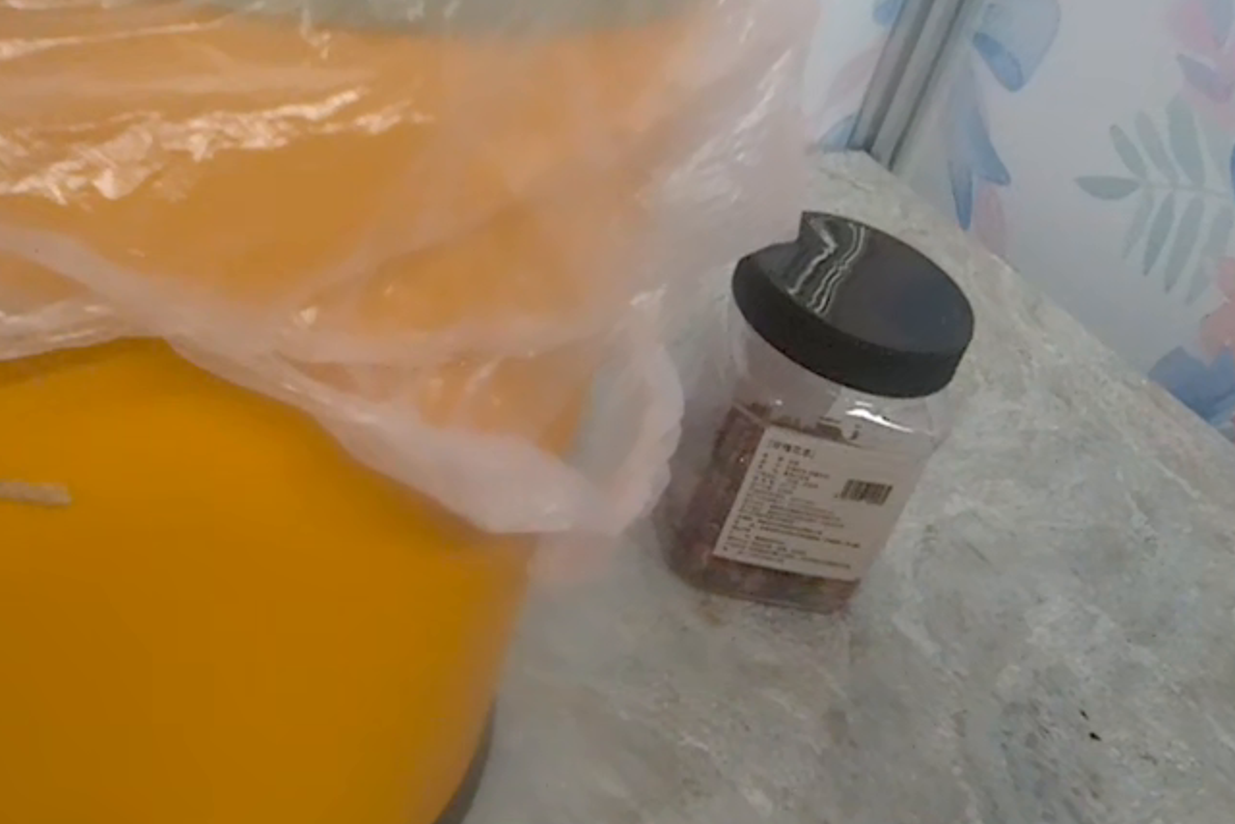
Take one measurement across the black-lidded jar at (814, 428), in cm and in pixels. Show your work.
Actual span ≈ 13.5 cm
Endpoints: (761, 600), (877, 230)
Span in the image = √((877 - 761)² + (600 - 230)²) = 388 px
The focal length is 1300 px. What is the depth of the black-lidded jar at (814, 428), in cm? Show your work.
Depth = focal length × actual span / span in the image = 1300 × 13.5 / 388 = 45.2 cm
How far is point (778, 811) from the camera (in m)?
0.417
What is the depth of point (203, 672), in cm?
25.8
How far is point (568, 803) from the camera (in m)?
0.398
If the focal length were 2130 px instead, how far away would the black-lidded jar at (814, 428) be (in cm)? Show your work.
Depth = focal length × actual span / span in the image = 2130 × 13.5 / 388 = 74.1 cm
